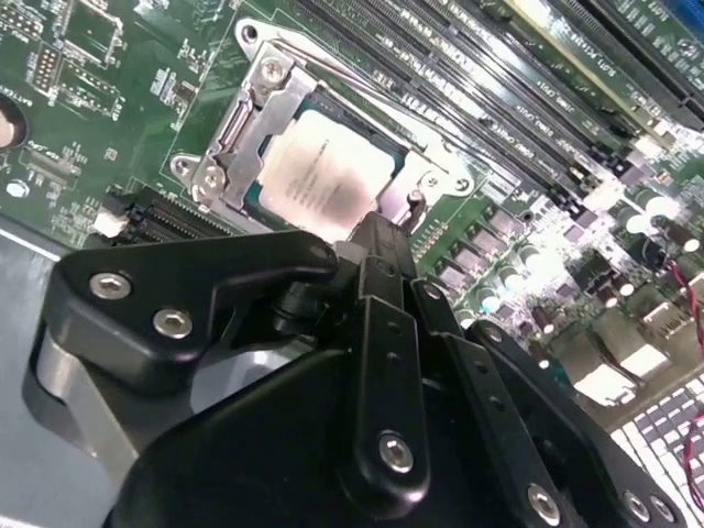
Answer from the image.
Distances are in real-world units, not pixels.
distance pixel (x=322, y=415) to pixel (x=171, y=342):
2.8 cm
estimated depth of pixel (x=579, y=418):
10.1 cm
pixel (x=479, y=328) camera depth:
12.3 cm
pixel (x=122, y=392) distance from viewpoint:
6.9 cm
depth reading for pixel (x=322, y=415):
7.4 cm
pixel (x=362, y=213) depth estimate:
17.4 cm
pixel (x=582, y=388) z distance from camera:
19.2 cm
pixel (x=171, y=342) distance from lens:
6.9 cm
